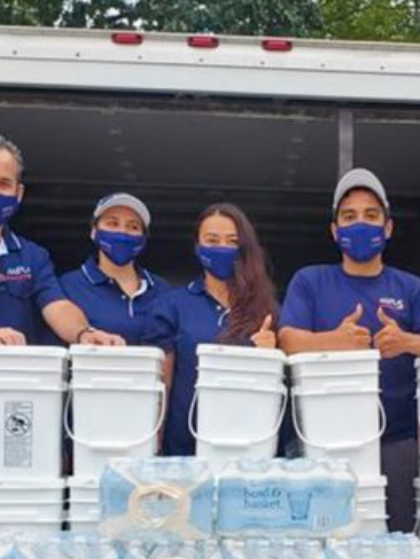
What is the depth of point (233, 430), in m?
3.846
